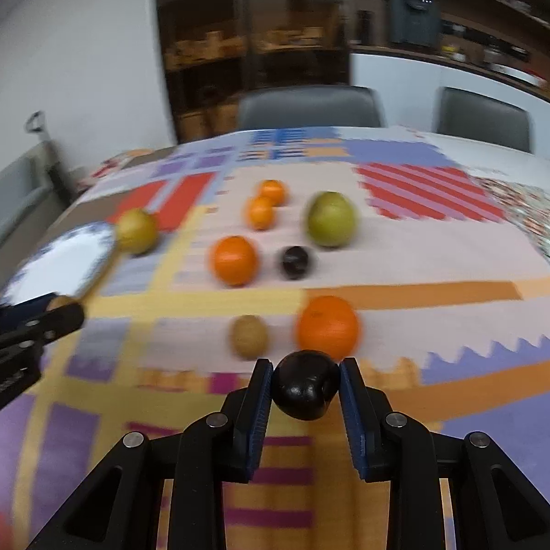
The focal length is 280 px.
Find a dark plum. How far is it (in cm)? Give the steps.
Position in the image: (306, 384)
Edge pixels: (275, 367), (332, 399)
Span in the image = √((332 − 275)² + (399 − 367)²) = 65 px
True span ≈ 2.6 cm
Depth = focal length × true span ÷ span in the image = 280 × 2.6 ÷ 65 = 11.2 cm
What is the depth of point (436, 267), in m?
0.228
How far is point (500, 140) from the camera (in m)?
0.653
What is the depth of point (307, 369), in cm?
10.7
